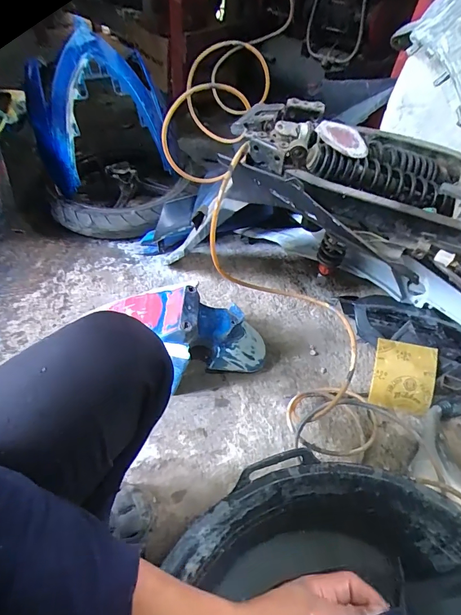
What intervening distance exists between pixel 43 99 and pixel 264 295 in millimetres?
838

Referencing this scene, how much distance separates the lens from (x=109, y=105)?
51.39 inches

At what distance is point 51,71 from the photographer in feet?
3.287

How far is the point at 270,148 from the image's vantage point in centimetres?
57.3

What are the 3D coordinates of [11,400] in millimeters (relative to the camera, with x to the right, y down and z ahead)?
(-198, 84, 332)

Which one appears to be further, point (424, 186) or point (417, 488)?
point (424, 186)

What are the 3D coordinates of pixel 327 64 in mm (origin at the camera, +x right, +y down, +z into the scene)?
(345, -868, 1312)

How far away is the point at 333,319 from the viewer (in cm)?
89.2

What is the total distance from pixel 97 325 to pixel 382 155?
52.4cm

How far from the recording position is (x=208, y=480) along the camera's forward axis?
0.650 meters

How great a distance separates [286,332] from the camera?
868 mm

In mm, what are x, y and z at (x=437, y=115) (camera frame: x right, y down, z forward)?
(453, -421, 807)

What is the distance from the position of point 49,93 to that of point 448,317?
46.58 inches

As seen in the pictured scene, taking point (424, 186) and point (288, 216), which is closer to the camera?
point (424, 186)

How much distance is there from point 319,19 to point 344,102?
1.898ft

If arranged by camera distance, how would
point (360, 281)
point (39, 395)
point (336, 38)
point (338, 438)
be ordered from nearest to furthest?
1. point (39, 395)
2. point (338, 438)
3. point (360, 281)
4. point (336, 38)

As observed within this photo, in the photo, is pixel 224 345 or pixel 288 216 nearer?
pixel 224 345

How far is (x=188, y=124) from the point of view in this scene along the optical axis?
129.4 cm

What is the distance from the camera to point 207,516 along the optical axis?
0.459 meters

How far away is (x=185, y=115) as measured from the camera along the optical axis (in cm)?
124.7

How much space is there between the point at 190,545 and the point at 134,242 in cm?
75.8

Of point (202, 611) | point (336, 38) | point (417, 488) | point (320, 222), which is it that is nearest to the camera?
point (202, 611)

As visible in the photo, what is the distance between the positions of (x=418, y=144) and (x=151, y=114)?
0.719 meters
